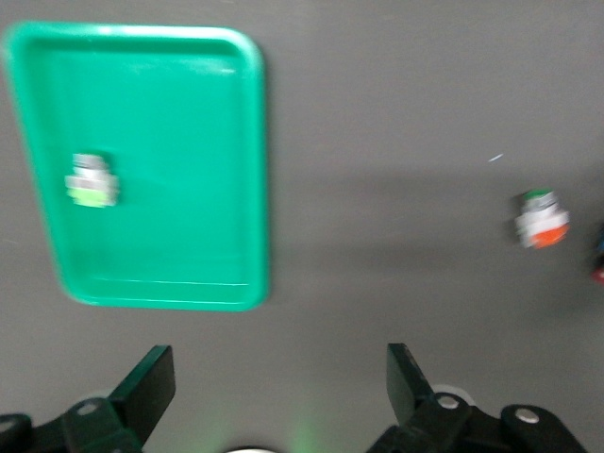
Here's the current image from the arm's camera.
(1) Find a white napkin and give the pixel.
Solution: Not in frame
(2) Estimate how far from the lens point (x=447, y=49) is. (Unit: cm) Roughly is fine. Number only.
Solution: 39
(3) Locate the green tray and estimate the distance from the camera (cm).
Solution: (x=218, y=142), 43 cm
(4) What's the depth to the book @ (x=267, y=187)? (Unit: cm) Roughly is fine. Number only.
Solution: No book in view
